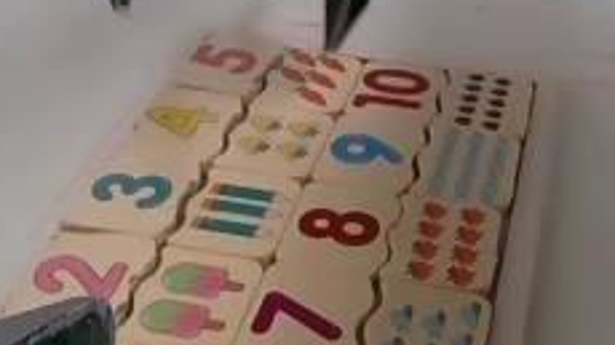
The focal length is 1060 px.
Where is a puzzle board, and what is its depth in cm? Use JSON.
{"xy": [306, 231], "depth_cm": 27.8}
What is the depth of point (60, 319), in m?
0.087
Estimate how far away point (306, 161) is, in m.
0.305
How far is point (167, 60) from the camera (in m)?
0.353
